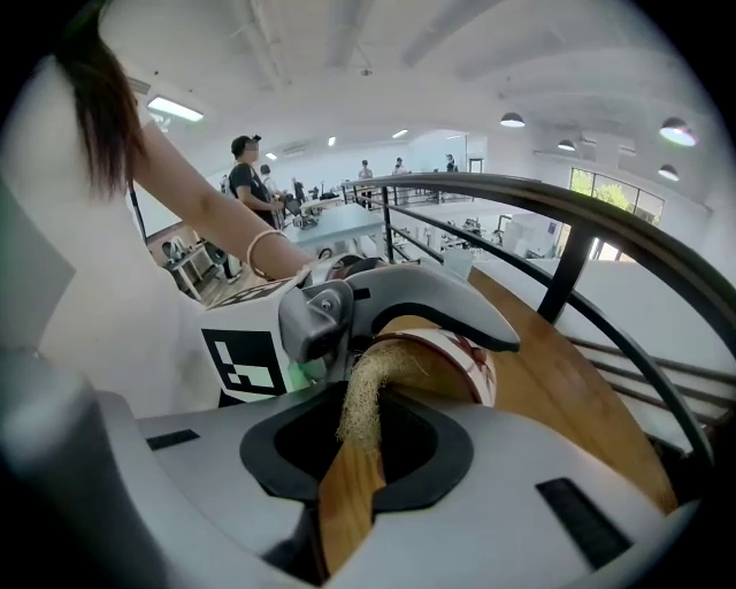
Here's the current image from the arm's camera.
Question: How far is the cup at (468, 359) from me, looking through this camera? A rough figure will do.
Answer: 8 centimeters

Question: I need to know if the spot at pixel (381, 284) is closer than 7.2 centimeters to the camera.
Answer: No

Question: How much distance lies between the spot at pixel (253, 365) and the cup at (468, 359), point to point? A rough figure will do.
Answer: 13 centimeters

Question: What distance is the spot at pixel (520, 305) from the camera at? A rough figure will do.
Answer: 37 centimeters

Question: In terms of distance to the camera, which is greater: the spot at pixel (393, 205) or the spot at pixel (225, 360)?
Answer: The spot at pixel (393, 205)

